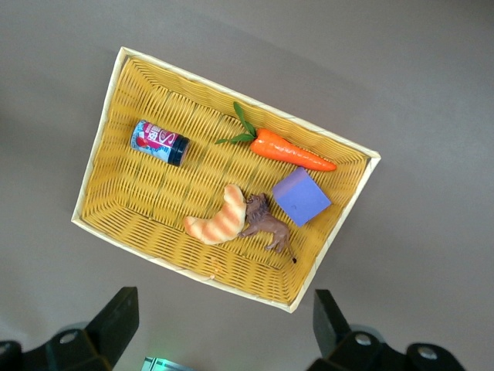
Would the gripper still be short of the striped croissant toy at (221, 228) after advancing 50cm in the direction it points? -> Nope
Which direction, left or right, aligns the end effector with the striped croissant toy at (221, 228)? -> Left.
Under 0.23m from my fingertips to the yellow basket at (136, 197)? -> Nope
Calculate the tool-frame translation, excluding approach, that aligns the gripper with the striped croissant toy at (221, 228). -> 3.0cm to the left; 4.5cm down.
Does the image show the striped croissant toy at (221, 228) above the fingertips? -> Yep.
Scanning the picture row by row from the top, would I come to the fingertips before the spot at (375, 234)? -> Nope.
